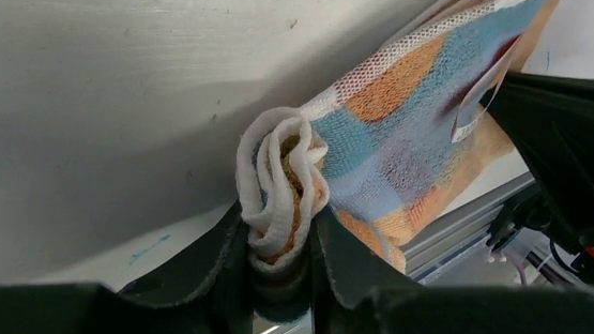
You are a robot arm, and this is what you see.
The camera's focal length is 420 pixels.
(1) Camera distance of the patterned towel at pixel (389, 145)? I need it in centimetres.
Solution: Around 15.9cm
(2) how far left or right do the fingers have to go to be in line with the patterned towel
I need it in centimetres.
Solution: 3.9cm right
